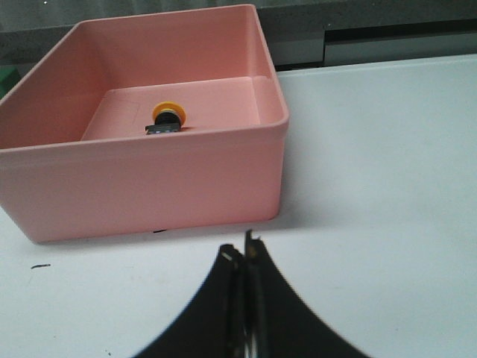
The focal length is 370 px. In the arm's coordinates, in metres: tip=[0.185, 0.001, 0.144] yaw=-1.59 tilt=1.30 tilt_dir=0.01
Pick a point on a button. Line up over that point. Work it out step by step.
Button: at (167, 119)
Spot straight below the gripper: below the image
Offset right in the image ≈ -0.090 m
Offset up in the image ≈ 0.285 m
Image right, in the arm's axes = (cos(yaw), sin(yaw)) = (cos(-1.59), sin(-1.59)) = (-0.019, -1.000)
Image up, in the arm's axes = (-sin(yaw), cos(yaw)) = (1.000, -0.019)
Move = offset right × image right + offset up × image up = -0.090 × (-0.019, -1.000) + 0.285 × (1.000, -0.019) = (0.287, 0.085) m
Goal = tip + move = (0.185, 0.001) + (0.287, 0.085) = (0.472, 0.086) m
Distance to move = √(0.287² + 0.085²) = 0.299 m
Lined up before the move (within 0.02 m)? 0.299 ≥ 0.02, so no
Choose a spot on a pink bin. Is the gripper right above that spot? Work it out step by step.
Pink bin: at (149, 179)
Spot straight below the gripper: below the image
Offset right in the image ≈ -0.077 m
Offset up in the image ≈ 0.144 m
Image right, in the arm's axes = (cos(yaw), sin(yaw)) = (cos(-1.59), sin(-1.59)) = (-0.019, -1.000)
Image up, in the arm's axes = (-sin(yaw), cos(yaw)) = (1.000, -0.019)
Move = offset right × image right + offset up × image up = -0.077 × (-0.019, -1.000) + 0.144 × (1.000, -0.019) = (0.145, 0.074) m
Goal = tip + move = (0.185, 0.001) + (0.145, 0.074) = (0.330, 0.075) m
Distance to move = √(0.145² + 0.074²) = 0.163 m
Lined up (within 0.02 m)? 0.163 ≥ 0.02, so no
